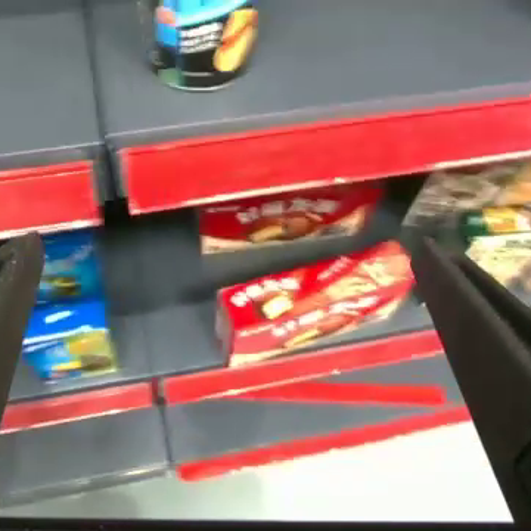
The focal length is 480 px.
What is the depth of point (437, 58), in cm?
31.8
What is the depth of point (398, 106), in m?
0.30
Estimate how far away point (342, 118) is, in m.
0.29
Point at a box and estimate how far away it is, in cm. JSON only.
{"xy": [309, 303], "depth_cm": 58.1}
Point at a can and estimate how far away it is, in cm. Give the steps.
Pixel: (204, 30)
Opposite edges: (148, 44), (254, 44)
Span in pixels = 254 - 148 = 106 px
Actual span ~ 6.5 cm
Distance from the camera = focal length * actual span / span in pixels = 480 * 6.5 / 106 = 29.4 cm
